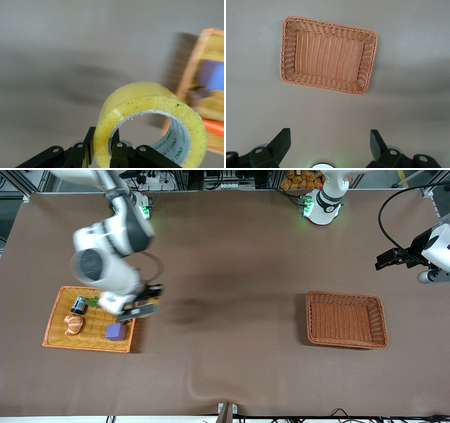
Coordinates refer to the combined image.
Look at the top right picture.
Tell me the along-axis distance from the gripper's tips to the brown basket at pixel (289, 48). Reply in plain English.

The fingertips would draw level with the brown basket at pixel (289, 48) after a forward move of 37.2 centimetres.

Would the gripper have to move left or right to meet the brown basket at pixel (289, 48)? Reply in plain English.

To reach the brown basket at pixel (289, 48), the hand has to go left.

